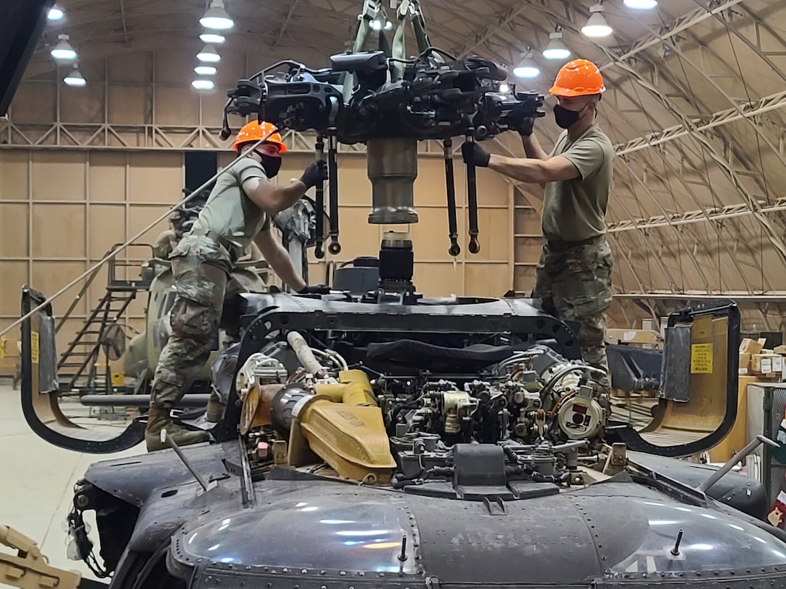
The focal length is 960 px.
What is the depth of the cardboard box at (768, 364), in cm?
1045.3
